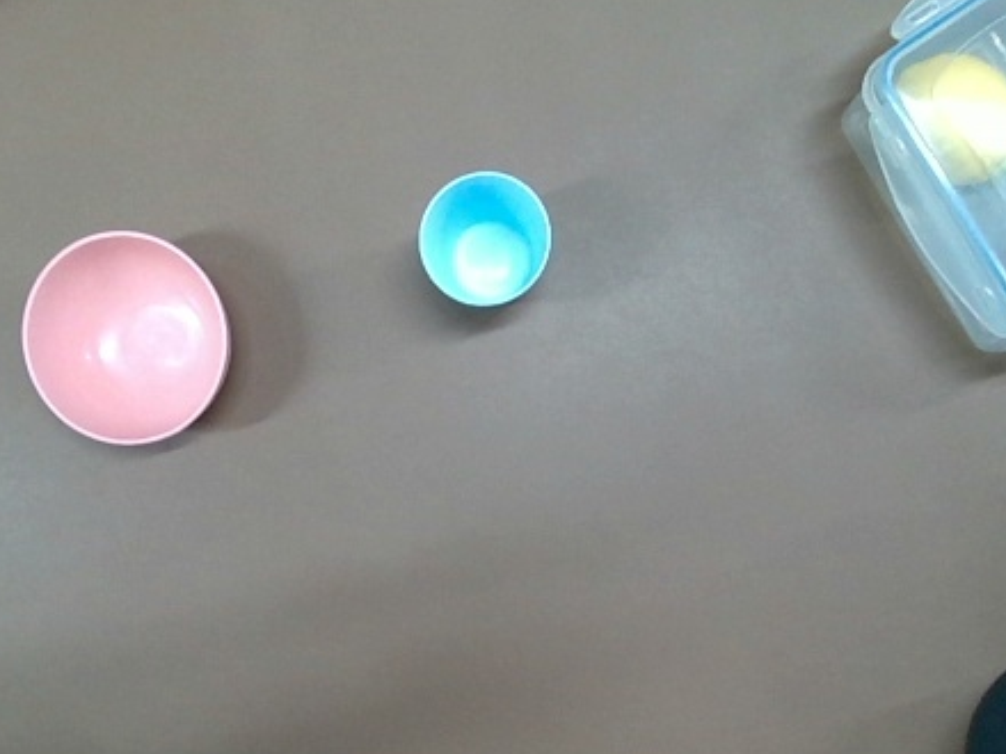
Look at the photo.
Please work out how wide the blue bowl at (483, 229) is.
About 82mm, judging by the image.

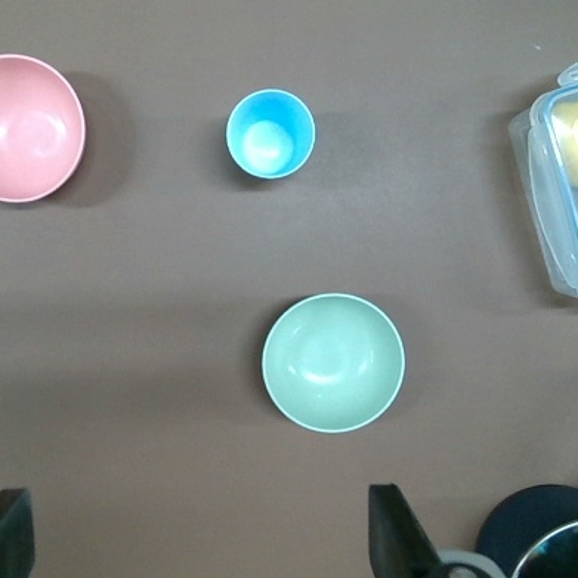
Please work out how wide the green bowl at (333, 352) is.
About 140mm, judging by the image.

